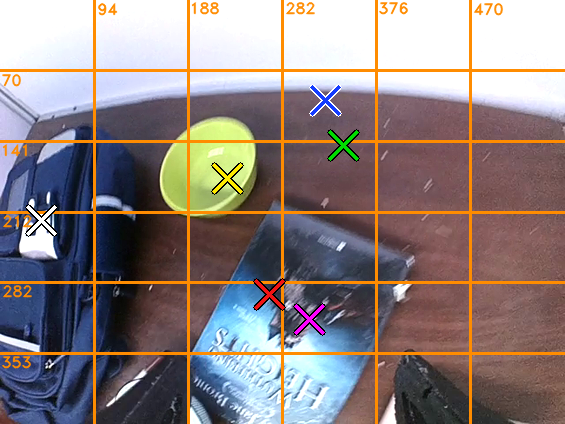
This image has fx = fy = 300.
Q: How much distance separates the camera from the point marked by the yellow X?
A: 0.351 m.
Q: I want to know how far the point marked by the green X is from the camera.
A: 0.344 m.
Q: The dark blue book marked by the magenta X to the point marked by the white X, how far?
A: 0.363 m.
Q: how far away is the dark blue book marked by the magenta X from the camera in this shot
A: 0.260 m.
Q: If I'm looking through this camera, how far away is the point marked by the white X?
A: 0.307 m.
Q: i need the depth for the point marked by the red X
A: 0.276 m.
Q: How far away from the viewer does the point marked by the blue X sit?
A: 0.377 m.
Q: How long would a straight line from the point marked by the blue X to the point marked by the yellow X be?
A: 0.165 m.
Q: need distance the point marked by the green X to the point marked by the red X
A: 0.190 m.
